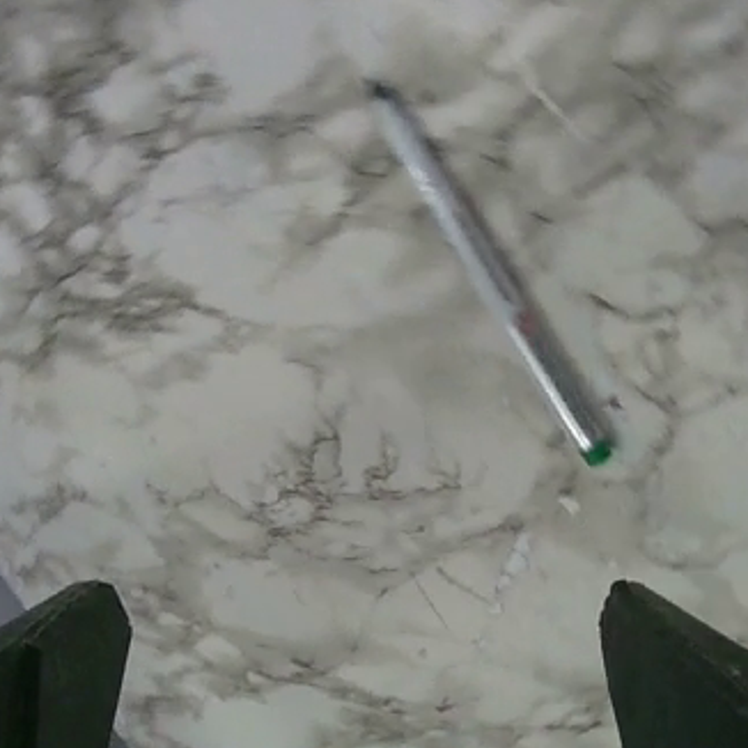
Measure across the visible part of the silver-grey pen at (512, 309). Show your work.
Real span ≈ 13.3 cm
Edge pixels: (370, 84), (607, 458)
Span in the image = √((607 - 370)² + (458 - 84)²) = 443 px
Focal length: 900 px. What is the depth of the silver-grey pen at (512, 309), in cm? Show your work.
Distance from the camera = focal length · real span / span in the image = 900 · 13.3 / 443 = 27.0 cm
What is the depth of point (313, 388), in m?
0.354
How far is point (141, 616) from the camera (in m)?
0.557
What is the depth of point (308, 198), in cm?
30.2
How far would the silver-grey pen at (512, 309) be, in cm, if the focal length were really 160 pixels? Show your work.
Distance from the camera = focal length · real span / span in the image = 160 · 13.3 / 443 = 4.8 cm
